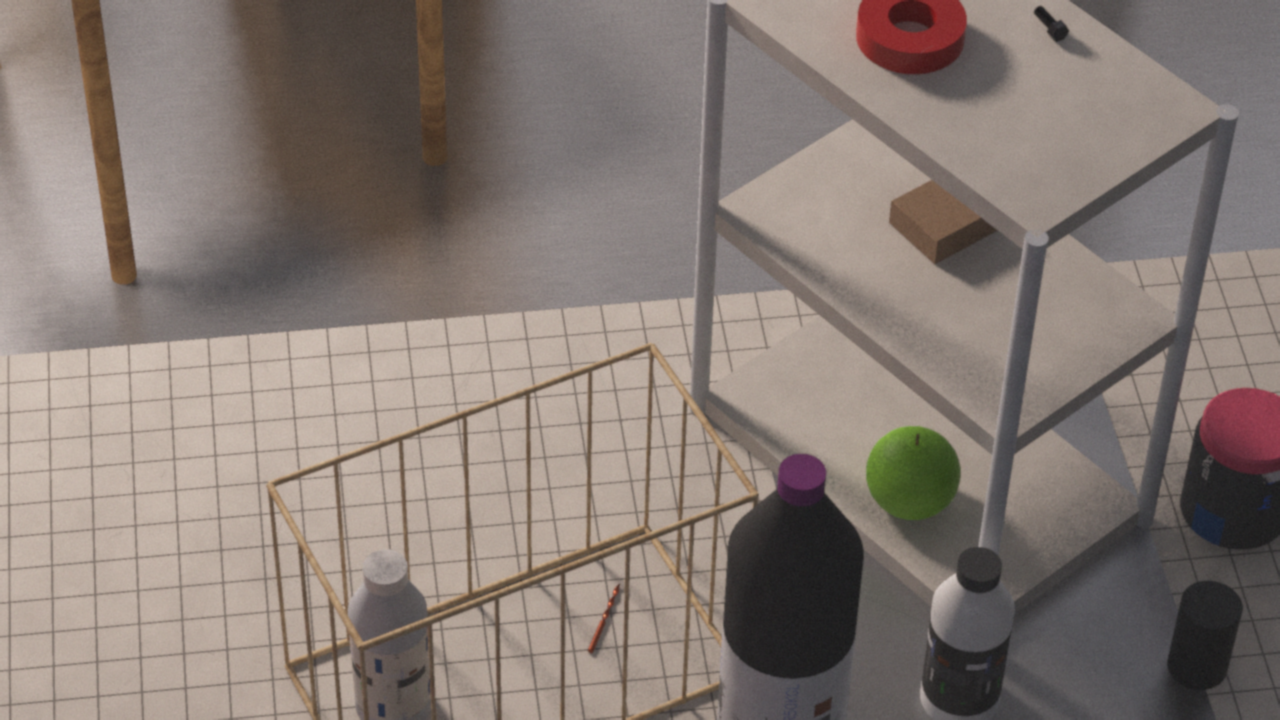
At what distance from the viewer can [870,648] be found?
2.339 m

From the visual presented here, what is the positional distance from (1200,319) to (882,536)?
357 millimetres

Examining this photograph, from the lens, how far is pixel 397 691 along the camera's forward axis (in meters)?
2.246

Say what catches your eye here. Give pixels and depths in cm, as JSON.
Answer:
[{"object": "box", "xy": [936, 221], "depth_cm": 229.4}, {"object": "jar", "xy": [1235, 470], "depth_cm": 234.8}]

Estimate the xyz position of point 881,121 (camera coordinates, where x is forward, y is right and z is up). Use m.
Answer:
(2.109, 0.156, 0.154)

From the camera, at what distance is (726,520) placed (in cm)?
241.8

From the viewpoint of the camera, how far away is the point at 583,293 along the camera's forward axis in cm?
354.1

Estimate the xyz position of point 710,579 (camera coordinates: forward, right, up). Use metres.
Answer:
(2.309, 0.050, -0.155)

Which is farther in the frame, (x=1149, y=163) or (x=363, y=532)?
(x=363, y=532)

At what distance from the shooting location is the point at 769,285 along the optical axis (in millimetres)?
3554

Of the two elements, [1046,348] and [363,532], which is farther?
[363,532]

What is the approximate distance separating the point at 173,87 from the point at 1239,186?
47.89 inches

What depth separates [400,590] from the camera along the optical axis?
2190mm

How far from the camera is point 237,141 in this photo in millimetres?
3691

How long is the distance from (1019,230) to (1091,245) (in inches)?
62.10

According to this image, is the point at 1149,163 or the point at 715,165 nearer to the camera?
the point at 1149,163

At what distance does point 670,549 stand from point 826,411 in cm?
17.0

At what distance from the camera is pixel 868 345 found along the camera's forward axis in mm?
2256
